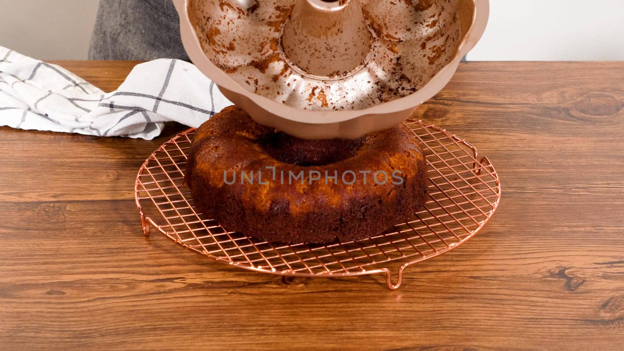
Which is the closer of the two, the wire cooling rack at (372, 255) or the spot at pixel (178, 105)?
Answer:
the wire cooling rack at (372, 255)
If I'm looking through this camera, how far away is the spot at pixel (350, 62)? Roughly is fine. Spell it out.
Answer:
thirty-two inches
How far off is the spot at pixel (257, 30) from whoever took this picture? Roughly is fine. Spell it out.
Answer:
thirty-four inches
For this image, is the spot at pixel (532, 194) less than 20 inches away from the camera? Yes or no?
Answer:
no
